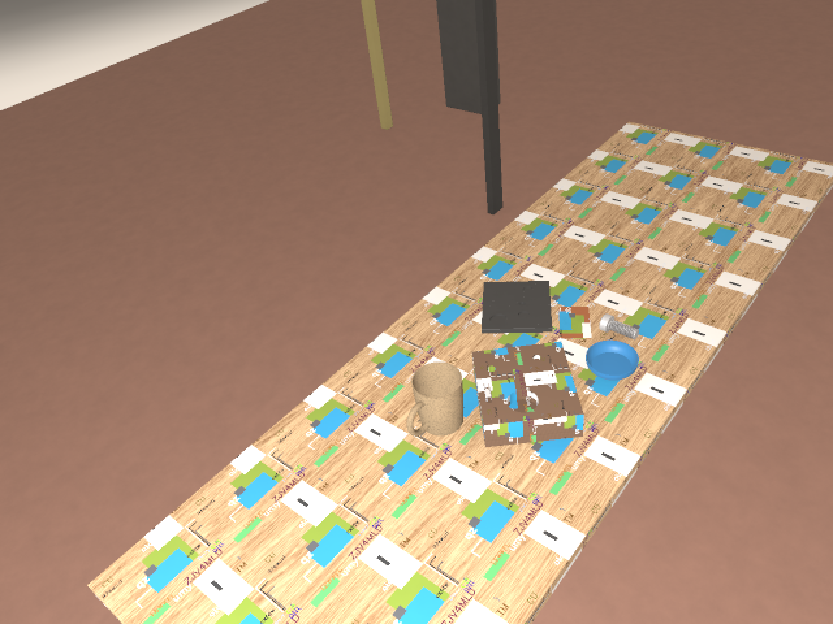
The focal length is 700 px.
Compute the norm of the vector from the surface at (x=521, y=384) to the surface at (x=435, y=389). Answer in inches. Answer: 5.4 inches
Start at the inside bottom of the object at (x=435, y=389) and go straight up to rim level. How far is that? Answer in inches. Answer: 3.5 inches
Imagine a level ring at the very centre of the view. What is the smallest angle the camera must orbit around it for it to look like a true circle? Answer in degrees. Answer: 51 deg
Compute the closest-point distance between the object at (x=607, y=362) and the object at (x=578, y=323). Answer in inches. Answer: 1.5 inches
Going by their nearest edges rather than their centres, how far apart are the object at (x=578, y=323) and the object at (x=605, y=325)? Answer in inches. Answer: 0.6 inches
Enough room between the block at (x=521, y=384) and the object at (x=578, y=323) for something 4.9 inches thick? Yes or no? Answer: no
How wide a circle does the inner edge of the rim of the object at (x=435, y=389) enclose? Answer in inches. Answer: 2.9 inches
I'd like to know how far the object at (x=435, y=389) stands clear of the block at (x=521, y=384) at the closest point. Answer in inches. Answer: 0.9 inches
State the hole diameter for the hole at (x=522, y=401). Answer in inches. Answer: 1.8 inches
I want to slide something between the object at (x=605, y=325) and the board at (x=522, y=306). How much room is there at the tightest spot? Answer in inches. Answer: 3.2 inches
